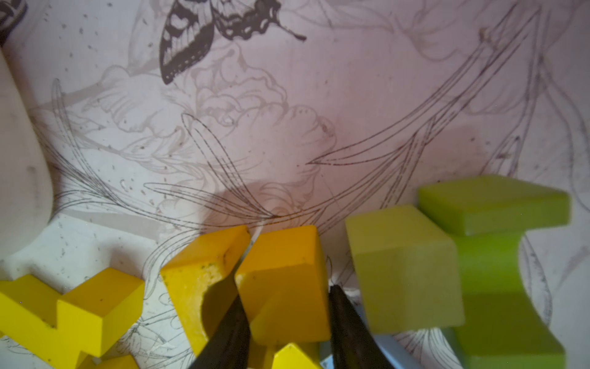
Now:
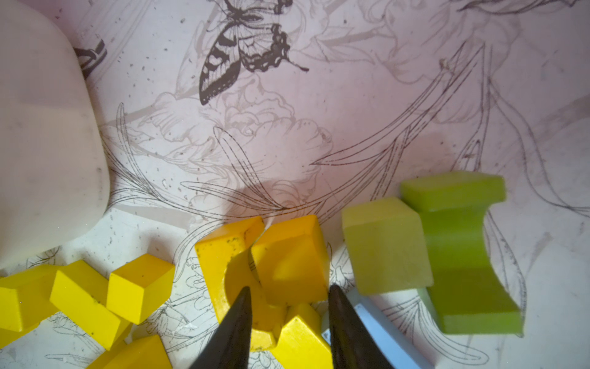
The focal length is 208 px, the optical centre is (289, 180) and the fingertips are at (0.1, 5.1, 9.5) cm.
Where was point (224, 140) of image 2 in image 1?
[196, 131]
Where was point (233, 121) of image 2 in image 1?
[207, 107]
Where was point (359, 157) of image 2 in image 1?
[368, 156]
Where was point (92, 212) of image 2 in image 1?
[29, 223]
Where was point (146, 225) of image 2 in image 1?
[105, 234]
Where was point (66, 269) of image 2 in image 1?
[10, 290]
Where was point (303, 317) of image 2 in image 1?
[299, 344]
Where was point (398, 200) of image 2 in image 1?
[416, 211]
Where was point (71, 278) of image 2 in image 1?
[16, 301]
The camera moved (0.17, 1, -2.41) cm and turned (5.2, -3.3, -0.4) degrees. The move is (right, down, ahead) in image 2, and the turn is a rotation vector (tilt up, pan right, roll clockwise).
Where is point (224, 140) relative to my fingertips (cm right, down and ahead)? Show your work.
Same point in image 1: (196, 131)
Lens distortion: small
With the camera's turn undone = (196, 131) rotated by (-5.2, 3.3, 0.4) degrees = (212, 151)
Parallax in x = 212 - 224 = -12 px
Pixels from centre = 212 - 289 = -77 px
Depth = (focal length * move right - pixels from centre * move ahead) / parallax = (208 * 0.17 - (-77) * (-2.41)) / (-12) = (35.36 - 185.57) / (-12) = -150.21 / (-12) = 12.5 cm
Right of the camera = (x - centre x) * depth / focal length = (224 - 289) * 12.5 / 208 = -3.9 cm
Down from the camera = (y - centre y) * depth / focal length = (140 - 180) * 12.5 / 208 = -2.4 cm
From the fingertips = (right, down, depth) - fingertips = (-3.9, -2.4, 12.5) - (0.1, 5.1, 9.5) = (-4.0, -7.5, 3.0) cm
Between the fingers? no
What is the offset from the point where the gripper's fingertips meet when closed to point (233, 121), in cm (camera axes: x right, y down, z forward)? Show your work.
Same point in image 1: (207, 107)
Lens distortion: small
With the camera's turn undone = (207, 107) rotated by (-5.2, 3.3, 0.4) degrees = (223, 128)
Parallax in x = 223 - 233 = -10 px
Pixels from centre = 223 - 289 = -66 px
Depth = (focal length * move right - pixels from centre * move ahead) / parallax = (208 * 0.17 - (-66) * (-2.41)) / (-10) = (35.36 - 159.06) / (-10) = -123.7 / (-10) = 12.4 cm
Right of the camera: about -3.3 cm
Down from the camera: about -3.3 cm
From the fingertips = (right, down, depth) - fingertips = (-3.3, -3.3, 12.4) - (0.1, 5.1, 9.5) = (-3.4, -8.4, 2.9) cm
Between the fingers? no
